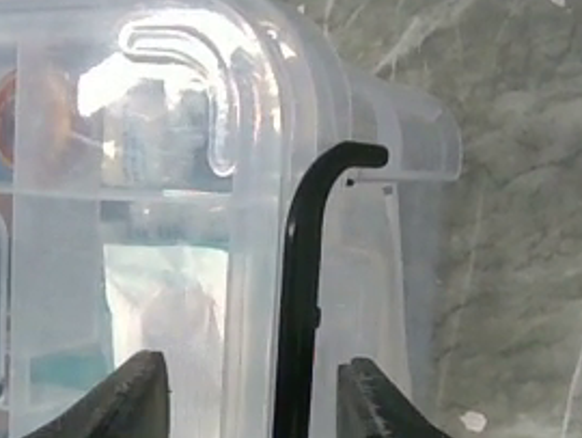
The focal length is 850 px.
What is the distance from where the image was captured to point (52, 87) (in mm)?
170

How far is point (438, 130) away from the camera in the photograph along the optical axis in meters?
0.257

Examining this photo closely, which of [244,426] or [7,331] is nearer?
[244,426]

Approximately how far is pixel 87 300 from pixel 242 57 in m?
0.056

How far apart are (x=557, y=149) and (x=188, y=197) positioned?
140 millimetres

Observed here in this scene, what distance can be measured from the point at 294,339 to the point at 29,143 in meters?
0.069

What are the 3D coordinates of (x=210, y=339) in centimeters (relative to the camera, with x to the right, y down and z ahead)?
(-1.5, 2.2, 15.4)

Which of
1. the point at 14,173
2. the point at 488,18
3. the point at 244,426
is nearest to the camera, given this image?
the point at 244,426

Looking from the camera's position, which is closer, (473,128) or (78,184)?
(78,184)

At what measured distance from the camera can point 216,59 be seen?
0.510 ft

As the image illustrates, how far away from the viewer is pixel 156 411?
138 millimetres

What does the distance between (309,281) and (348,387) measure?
26mm

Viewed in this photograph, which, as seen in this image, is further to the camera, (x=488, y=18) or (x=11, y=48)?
(x=488, y=18)

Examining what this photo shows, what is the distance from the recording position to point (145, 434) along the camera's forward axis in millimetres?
127

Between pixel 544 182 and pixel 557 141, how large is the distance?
1.3 centimetres

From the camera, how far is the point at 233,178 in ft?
0.500

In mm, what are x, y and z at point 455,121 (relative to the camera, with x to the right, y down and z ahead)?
(51, -30, 267)

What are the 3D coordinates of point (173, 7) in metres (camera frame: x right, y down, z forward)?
(-0.022, -0.039, 0.160)

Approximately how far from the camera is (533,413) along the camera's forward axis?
0.844 feet

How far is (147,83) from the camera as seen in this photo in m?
0.161

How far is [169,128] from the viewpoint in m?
0.158

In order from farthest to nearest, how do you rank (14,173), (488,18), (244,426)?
(488,18) → (14,173) → (244,426)
